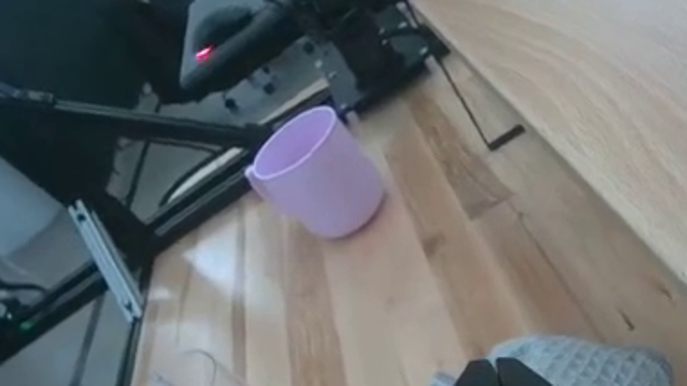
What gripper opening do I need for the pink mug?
around 8.7 cm

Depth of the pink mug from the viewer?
around 47.4 cm

